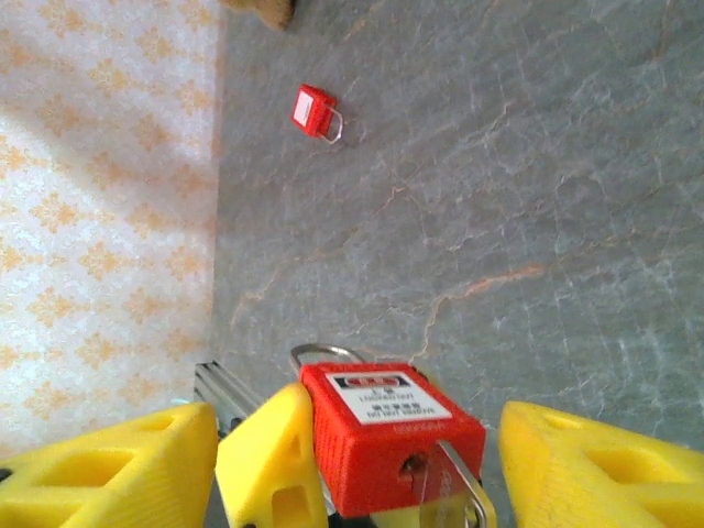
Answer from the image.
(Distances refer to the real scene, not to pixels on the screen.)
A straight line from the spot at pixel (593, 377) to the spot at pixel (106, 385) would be 72.0 cm long.
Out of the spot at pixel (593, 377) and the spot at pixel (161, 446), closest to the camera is the spot at pixel (161, 446).
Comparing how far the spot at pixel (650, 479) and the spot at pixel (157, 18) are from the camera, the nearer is the spot at pixel (650, 479).
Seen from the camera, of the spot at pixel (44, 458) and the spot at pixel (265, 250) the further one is the spot at pixel (265, 250).
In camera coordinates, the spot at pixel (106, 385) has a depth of 68.5 cm.
